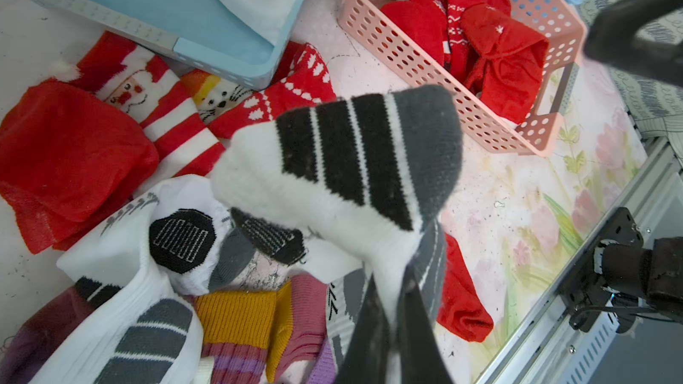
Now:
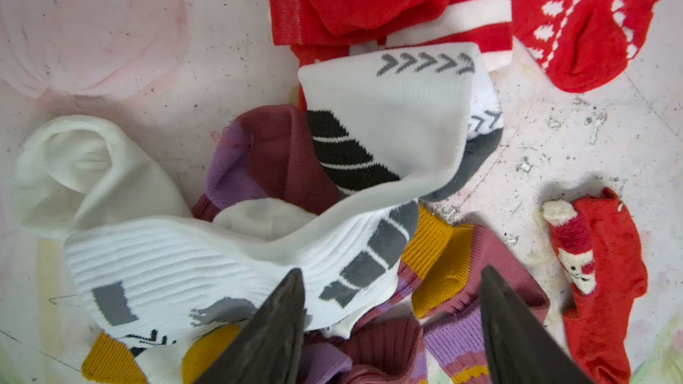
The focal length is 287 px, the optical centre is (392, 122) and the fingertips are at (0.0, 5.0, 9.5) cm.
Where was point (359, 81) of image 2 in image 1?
[92, 246]
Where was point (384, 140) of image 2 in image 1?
[124, 272]
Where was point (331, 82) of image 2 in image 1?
[77, 257]
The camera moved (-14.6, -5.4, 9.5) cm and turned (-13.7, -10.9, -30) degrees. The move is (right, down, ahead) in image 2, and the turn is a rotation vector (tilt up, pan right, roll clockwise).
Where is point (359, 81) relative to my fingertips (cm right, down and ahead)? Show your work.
Match in image 1: (92, 246)
Lens distortion: small
Corrected for the turn = (92, 246) rotated by (13.7, 10.9, 30) degrees = (188, 38)
Parallax in x = 188 - 359 = -171 px
Pixels from centre = 188 - 392 = -204 px
Depth = (focal length * move right - pixels from centre * move ahead) / parallax = (287 * (-14.6) - (-204) * 9.5) / (-171) = (-4190.2 - (-1938)) / (-171) = -2252.2 / (-171) = 13.2 cm
Right of the camera = (x - centre x) * depth / focal length = (359 - 392) * 13.2 / 287 = -1.5 cm
Down from the camera = (y - centre y) * depth / focal length = (81 - 122) * 13.2 / 287 = -1.9 cm
Offset = (right, down, depth) - fingertips = (-1.5, -1.9, 13.2) - (0.0, 5.0, 9.5) = (-1.5, -6.9, 3.7) cm
Would closing now pinch that exact spot? no
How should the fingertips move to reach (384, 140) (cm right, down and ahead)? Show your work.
Match in image 1: (124, 272)
Lens distortion: small
Corrected for the turn = (124, 272) rotated by (13.7, 10.9, 30) degrees = (202, 70)
Parallax in x = 202 - 384 = -182 px
Pixels from centre = 202 - 392 = -190 px
Depth = (focal length * move right - pixels from centre * move ahead) / parallax = (287 * (-14.6) - (-190) * 9.5) / (-182) = (-4190.2 - (-1805)) / (-182) = -2385.2 / (-182) = 13.1 cm
Right of the camera = (x - centre x) * depth / focal length = (384 - 392) * 13.1 / 287 = -0.4 cm
Down from the camera = (y - centre y) * depth / focal length = (140 - 122) * 13.1 / 287 = 0.8 cm
Offset = (right, down, depth) - fingertips = (-0.4, 0.8, 13.1) - (0.0, 5.0, 9.5) = (-0.4, -4.2, 3.6) cm
Would closing now pinch that exact spot? no
